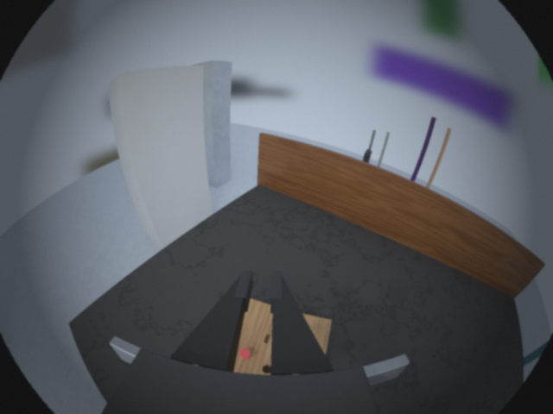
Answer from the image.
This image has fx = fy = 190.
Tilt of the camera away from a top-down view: 54°
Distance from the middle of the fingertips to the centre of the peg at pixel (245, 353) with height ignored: 3.3 cm
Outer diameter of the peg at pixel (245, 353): 1.6 cm
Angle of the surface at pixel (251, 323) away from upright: 90°
